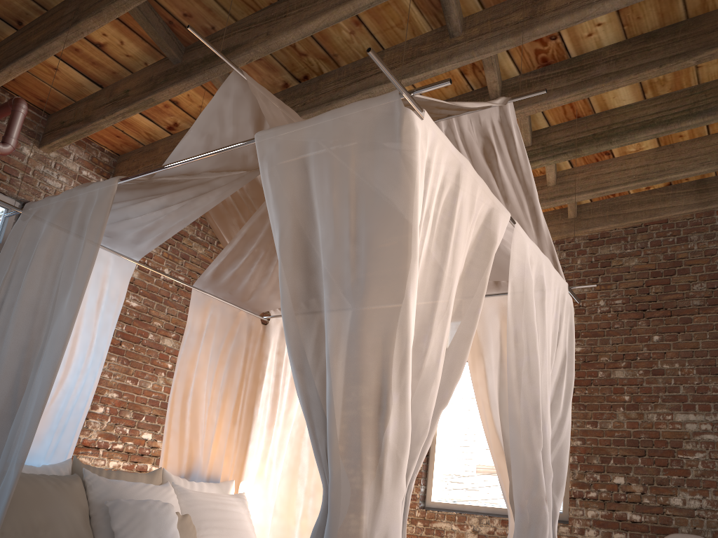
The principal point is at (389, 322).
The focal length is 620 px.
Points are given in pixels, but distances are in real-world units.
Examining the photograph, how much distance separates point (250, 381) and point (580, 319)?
2688 millimetres

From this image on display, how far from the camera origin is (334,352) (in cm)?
178

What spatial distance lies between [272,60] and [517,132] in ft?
6.06

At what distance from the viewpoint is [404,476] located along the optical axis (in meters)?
1.71

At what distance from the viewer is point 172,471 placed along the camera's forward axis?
12.4ft

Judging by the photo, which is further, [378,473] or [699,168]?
[699,168]

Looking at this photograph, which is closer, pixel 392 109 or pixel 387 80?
pixel 392 109

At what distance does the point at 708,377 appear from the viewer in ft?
14.6

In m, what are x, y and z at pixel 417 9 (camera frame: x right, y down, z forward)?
(0.15, -1.74, 3.44)

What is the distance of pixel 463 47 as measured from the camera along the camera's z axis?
3.41 m

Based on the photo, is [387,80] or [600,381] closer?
[387,80]

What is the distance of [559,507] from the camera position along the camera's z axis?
9.44 feet

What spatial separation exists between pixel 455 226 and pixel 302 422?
7.50ft

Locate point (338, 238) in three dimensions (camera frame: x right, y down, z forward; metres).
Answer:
(-0.16, -0.26, 1.92)

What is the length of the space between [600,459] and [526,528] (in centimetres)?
209

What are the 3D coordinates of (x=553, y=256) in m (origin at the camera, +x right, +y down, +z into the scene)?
(0.86, -0.35, 3.25)

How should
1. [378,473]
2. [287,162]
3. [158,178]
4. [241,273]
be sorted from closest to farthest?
1. [378,473]
2. [287,162]
3. [158,178]
4. [241,273]

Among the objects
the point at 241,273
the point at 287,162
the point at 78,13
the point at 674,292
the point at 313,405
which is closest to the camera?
the point at 313,405

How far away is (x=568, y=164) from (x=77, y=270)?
3.62m

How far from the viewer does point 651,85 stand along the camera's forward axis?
3903mm

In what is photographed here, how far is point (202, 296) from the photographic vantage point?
4.04m

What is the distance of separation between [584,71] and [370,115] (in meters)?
2.21

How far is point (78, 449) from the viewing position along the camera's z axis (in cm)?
459
